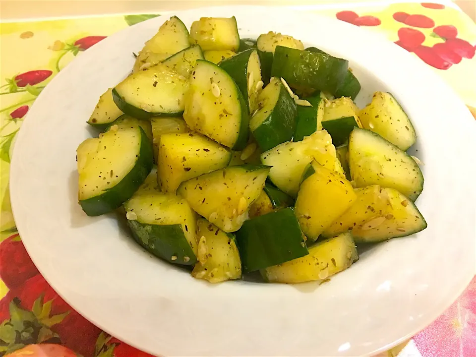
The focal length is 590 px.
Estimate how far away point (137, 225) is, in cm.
25.1
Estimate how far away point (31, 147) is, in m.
0.28
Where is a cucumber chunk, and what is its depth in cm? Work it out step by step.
Location: (379, 215)
Endpoints: (322, 233), (419, 212)
Apparent size = √((419 - 322)² + (233 - 212)²) = 99 px
Actual size ≈ 4.4 cm
Depth = focal length · actual size / apparent size = 590 · 4.4 / 99 = 26.2 cm
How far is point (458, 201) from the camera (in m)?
0.28
